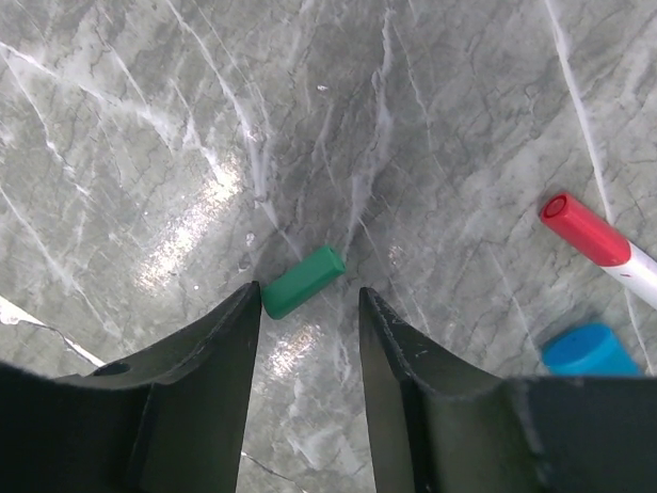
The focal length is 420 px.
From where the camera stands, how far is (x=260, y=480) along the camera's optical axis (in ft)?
0.60

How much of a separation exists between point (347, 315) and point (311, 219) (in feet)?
0.13

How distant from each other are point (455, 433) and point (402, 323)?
0.193 feet

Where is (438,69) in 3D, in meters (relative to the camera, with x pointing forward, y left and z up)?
(0.131, -0.035, 0.056)

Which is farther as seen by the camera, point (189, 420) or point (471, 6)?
point (471, 6)

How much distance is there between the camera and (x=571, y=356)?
151 millimetres

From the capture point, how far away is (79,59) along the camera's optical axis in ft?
0.42

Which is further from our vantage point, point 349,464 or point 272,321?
point 349,464

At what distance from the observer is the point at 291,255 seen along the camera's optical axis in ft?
0.49

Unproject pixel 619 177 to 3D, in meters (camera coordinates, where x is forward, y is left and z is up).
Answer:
(0.143, -0.100, 0.024)

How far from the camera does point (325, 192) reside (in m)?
0.14

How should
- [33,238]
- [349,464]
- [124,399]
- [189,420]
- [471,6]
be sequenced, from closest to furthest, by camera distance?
1. [124,399]
2. [189,420]
3. [471,6]
4. [33,238]
5. [349,464]

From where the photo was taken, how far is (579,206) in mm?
138

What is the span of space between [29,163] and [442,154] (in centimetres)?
13.8

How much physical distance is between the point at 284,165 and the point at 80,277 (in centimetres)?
8.6

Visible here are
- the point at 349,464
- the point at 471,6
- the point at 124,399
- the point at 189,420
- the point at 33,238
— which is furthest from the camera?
the point at 349,464

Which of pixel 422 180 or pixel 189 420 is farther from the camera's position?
pixel 422 180

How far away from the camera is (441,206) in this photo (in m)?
0.14

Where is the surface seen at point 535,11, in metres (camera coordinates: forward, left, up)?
(0.126, -0.063, 0.072)

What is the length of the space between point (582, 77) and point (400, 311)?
99 mm

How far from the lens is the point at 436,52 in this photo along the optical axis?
5.08 inches

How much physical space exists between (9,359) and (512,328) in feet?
0.64

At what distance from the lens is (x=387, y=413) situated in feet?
0.27
